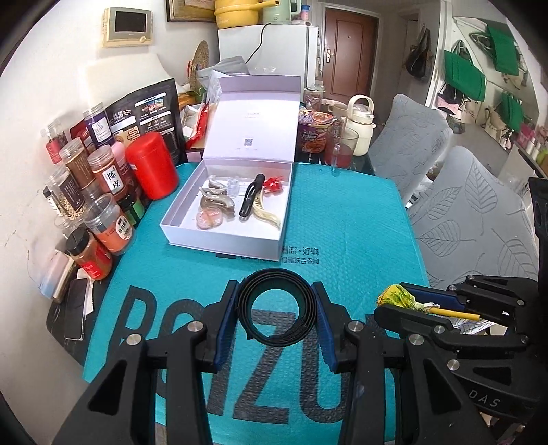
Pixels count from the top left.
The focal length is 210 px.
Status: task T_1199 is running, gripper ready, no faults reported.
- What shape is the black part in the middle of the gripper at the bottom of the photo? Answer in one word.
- Ring
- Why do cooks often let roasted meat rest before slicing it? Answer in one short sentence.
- Resting helps the meat keep more of its juices when it is cut.
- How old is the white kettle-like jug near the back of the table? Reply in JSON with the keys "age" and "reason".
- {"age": null, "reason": "The photo can't show how old the jug is."}
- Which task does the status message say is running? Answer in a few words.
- Task T_1199
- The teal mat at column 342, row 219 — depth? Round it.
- Relative to the camera, the teal mat at column 342, row 219 sits at a depth of 43 cm.
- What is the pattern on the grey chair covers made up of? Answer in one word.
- Leaves
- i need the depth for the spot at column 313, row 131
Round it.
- From the viewpoint of this photo, the spot at column 313, row 131 is 55 cm away.
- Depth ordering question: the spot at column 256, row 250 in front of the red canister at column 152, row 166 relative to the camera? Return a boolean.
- True
